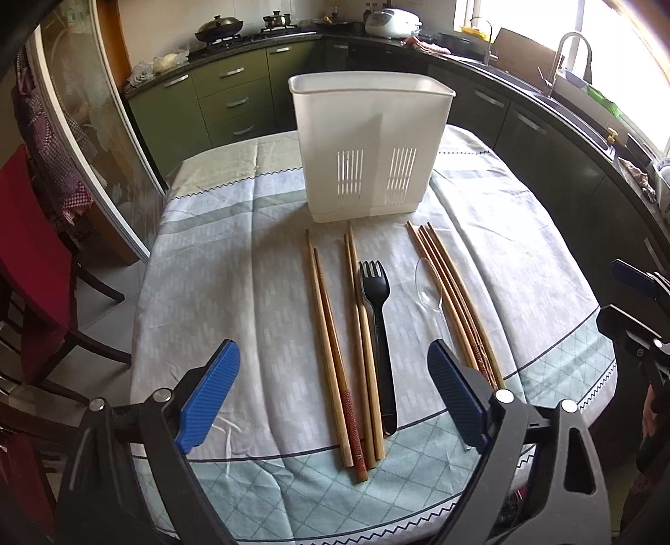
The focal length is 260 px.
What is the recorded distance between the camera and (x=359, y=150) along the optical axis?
8.29 inches

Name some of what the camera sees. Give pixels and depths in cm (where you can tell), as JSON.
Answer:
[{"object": "black fork", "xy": [378, 326], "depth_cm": 22.2}, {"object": "clear spoon", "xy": [429, 289]}, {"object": "white utensil holder", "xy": [368, 146], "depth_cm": 20.7}, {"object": "tablecloth", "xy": [235, 268], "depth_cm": 26.0}]

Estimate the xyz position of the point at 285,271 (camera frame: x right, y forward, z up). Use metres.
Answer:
(-0.048, 0.258, 0.004)

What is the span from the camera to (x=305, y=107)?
16.7 centimetres

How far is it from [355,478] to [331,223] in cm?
25.7

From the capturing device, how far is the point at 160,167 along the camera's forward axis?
130.1cm

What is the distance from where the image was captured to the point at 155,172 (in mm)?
1269

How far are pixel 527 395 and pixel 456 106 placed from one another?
103.0 centimetres

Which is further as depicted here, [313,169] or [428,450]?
[313,169]

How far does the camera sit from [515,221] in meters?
0.295

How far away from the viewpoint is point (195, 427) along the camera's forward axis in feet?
0.207

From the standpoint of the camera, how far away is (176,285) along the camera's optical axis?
25.0 cm

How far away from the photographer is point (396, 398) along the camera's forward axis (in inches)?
7.54

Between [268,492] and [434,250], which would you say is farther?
[434,250]

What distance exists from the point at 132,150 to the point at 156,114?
0.934 ft

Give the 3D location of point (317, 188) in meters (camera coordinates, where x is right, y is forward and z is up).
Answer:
(-0.015, 0.243, 0.085)

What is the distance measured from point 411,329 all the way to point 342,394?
8.5cm

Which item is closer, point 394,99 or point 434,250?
point 394,99
